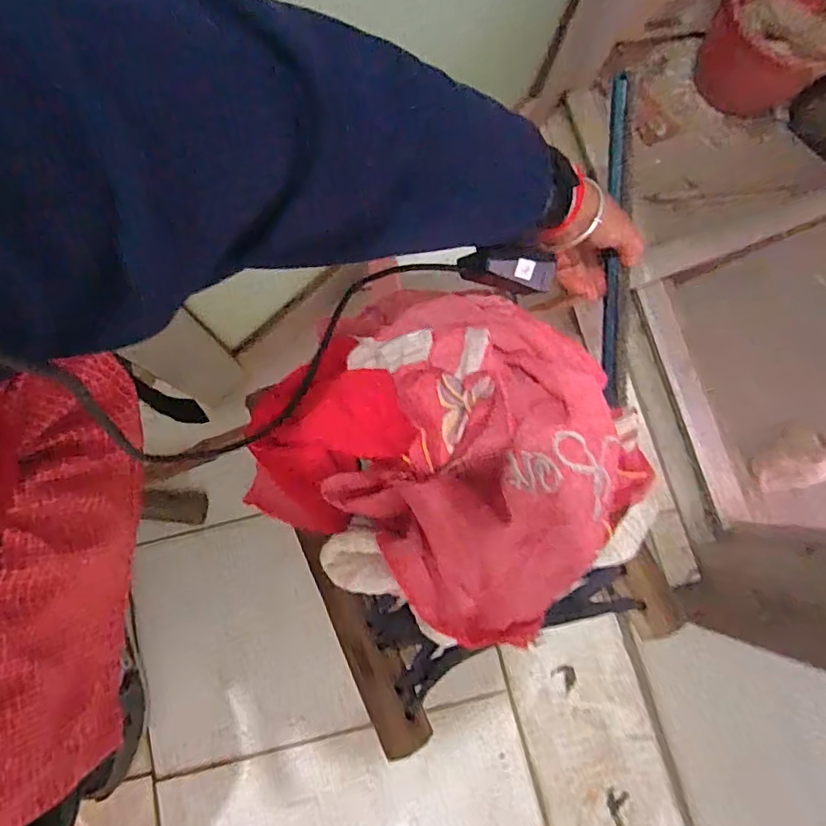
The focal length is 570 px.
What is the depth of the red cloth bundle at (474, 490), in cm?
38.0
